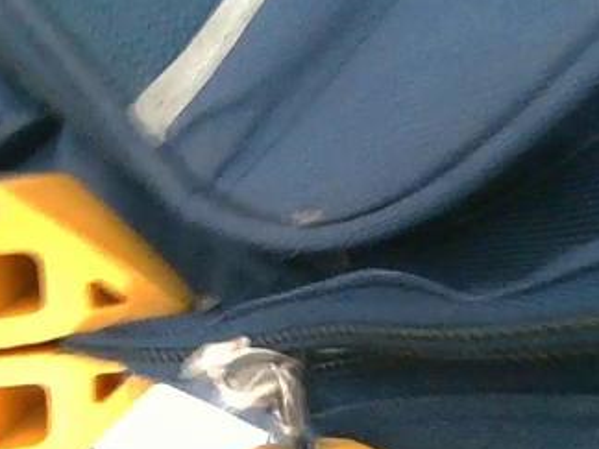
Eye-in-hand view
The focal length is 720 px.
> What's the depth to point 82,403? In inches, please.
4.5 inches
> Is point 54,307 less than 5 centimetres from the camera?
no
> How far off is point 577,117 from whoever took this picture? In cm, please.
10.0 centimetres
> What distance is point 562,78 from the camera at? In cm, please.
9.8 centimetres
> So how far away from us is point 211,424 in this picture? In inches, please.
9.5 inches
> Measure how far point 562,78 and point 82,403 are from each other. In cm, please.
8.6 centimetres
